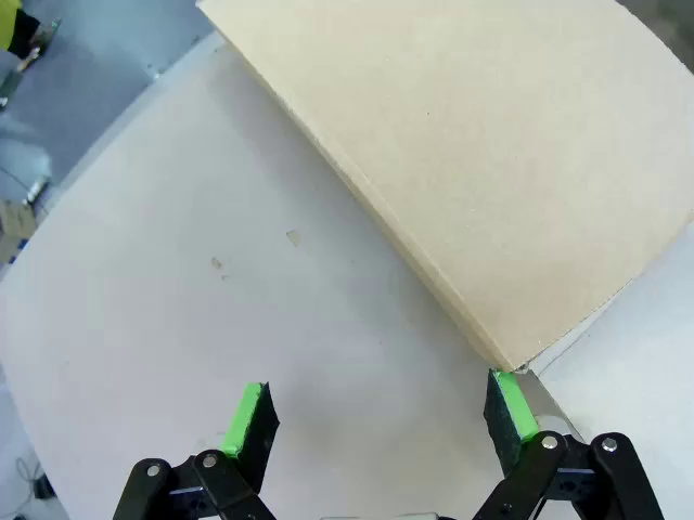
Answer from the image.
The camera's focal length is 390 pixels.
**What distance separates the box @ (467, 141) from the camera?
[A] 9.0 cm [B] 13.7 cm**
[B]

**How much more remote from the camera is the surface at (196, 95) than the surface at (488, 275)?
[A] 36.3 cm [B] 172.0 cm [C] 16.7 cm [D] 79.0 cm**
[C]

**Guess how far the surface at (200, 382) is from the lens.
[A] 39.8 cm [B] 91.8 cm [C] 26.2 cm [D] 60.4 cm**
[C]

**What's the distance to the surface at (560, 66) from the camera position?
[A] 7.9 cm [B] 4.6 cm [C] 13.4 cm**
[C]

